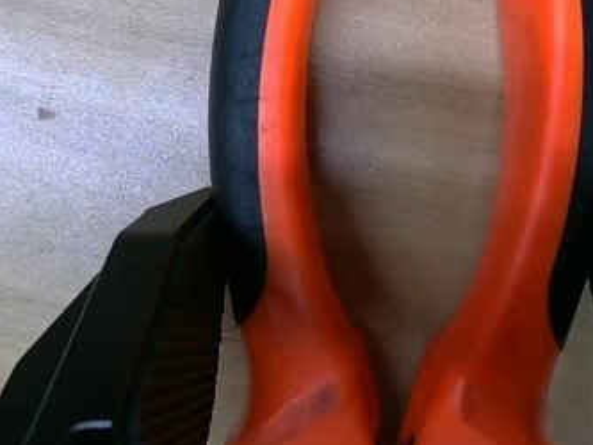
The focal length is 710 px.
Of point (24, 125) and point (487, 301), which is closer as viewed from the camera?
point (487, 301)

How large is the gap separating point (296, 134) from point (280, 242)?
0.045 ft

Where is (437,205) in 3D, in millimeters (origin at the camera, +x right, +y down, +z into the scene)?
(21, -3, 104)

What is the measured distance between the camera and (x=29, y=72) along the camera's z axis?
0.353 feet

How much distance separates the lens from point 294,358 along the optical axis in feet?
0.286

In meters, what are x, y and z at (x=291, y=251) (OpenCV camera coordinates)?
(-0.001, 0.003, 0.087)

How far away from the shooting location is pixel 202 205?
0.090m

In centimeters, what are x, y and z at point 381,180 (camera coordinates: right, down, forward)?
(1.3, -0.6, 10.4)

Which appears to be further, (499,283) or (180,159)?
(180,159)

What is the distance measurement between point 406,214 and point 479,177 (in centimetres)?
1.2

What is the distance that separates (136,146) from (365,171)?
3.5cm

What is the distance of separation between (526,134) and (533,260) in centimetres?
1.7

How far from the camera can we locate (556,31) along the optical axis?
8.5cm

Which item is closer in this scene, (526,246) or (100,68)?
(526,246)

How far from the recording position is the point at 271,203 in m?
0.086

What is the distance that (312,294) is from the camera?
0.087 metres

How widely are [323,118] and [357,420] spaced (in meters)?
0.043

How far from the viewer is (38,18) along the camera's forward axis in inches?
4.23

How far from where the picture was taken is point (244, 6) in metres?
0.087

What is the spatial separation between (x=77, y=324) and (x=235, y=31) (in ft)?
0.134

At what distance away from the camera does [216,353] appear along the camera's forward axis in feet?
0.298
